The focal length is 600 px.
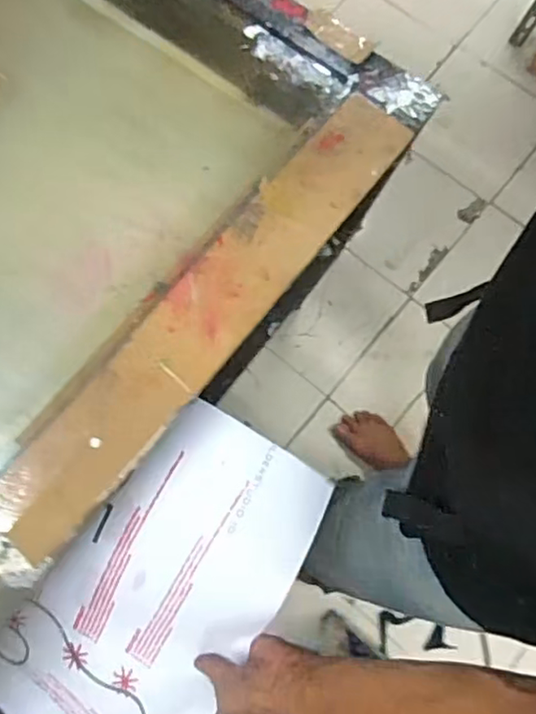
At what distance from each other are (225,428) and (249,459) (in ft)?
0.13

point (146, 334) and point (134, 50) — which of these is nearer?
point (146, 334)

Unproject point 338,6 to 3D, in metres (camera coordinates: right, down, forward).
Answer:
(0.162, -0.859, 1.472)

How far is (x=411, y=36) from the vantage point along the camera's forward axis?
156.5cm

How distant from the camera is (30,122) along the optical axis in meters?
0.58

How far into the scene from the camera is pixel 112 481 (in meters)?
0.52

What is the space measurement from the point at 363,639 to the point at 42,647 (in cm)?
75.7

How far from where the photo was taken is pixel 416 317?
1398 millimetres

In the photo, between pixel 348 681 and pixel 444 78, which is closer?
pixel 348 681

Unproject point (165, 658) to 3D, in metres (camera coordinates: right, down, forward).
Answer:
(-0.109, 0.305, 0.621)

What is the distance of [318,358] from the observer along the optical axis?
53.26 inches

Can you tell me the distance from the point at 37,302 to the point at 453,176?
116.0 centimetres

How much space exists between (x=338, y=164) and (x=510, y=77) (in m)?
1.15

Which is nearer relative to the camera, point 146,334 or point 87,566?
point 146,334

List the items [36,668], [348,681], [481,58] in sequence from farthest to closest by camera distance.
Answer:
[481,58] → [36,668] → [348,681]

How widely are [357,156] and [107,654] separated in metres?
0.57

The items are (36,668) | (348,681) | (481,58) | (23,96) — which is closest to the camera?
(348,681)

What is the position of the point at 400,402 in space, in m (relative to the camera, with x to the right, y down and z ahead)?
(0.268, 0.092, 1.356)

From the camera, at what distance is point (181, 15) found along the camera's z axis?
61.4 centimetres

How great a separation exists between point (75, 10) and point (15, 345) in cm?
38.1

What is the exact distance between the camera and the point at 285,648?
0.57 meters

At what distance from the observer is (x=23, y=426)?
0.53m

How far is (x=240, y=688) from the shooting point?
56.3 centimetres
